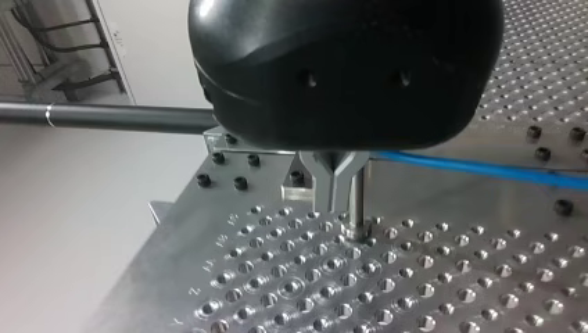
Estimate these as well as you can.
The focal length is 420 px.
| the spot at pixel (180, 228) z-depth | 28.0 centimeters |
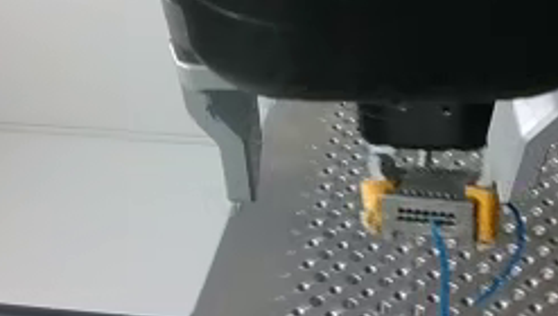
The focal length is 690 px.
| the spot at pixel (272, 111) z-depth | 59.6 centimeters |
